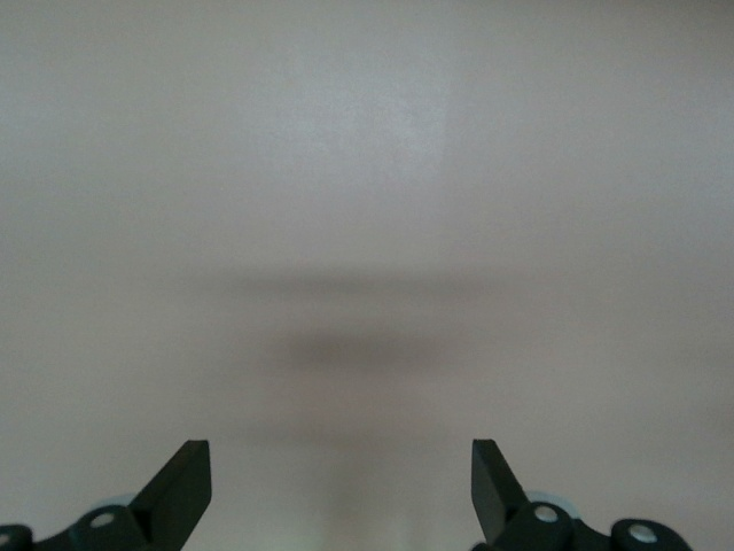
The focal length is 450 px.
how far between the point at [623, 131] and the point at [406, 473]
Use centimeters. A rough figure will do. 52 centimeters
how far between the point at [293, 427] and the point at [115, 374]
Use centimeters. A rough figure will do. 25 centimeters
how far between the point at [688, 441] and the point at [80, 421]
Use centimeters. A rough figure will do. 85 centimeters
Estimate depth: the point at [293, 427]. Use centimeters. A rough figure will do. 61 centimeters
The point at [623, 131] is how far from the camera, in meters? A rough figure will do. 0.52 meters
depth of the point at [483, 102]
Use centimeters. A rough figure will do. 52 centimeters
